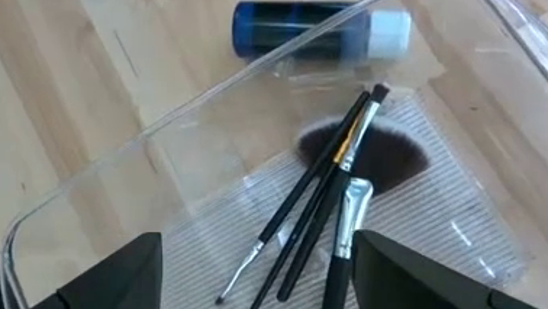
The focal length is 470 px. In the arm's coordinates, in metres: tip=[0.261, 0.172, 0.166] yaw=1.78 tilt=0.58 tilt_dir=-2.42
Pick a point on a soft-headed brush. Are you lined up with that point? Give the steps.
Soft-headed brush: pixel (367, 150)
Where the gripper would land: (331, 252)
Gap right in the image ≈ 0.021 m
Gap up in the image ≈ 0.057 m
Image right, in the arm's axes = (cos(yaw), sin(yaw)) = (cos(1.78), sin(1.78)) = (-0.208, 0.978)
Image up, in the arm's axes = (-sin(yaw), cos(yaw)) = (-0.978, -0.208)
Move = gap right × image right + gap up × image up = 0.021 × (-0.208, 0.978) + 0.057 × (-0.978, -0.208) = (-0.060, 0.009) m
Goal = tip + move = (0.261, 0.172) + (-0.060, 0.009) = (0.201, 0.181) m
Length of the move = √((-0.060)² + 0.009²) = 0.061 m
Lined up (within 0.02 m)? 0.061 ≥ 0.02, so no
